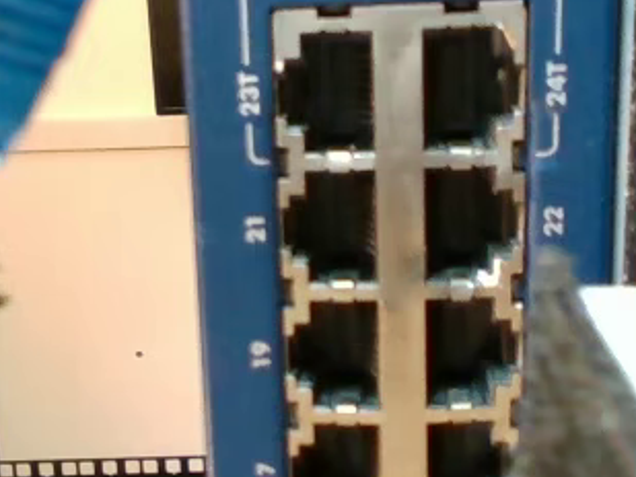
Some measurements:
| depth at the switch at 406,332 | 0.14 meters |
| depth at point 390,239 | 0.14 meters |
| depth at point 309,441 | 0.14 meters |
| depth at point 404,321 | 0.14 meters |
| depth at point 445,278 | 0.14 meters |
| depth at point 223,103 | 0.14 meters |
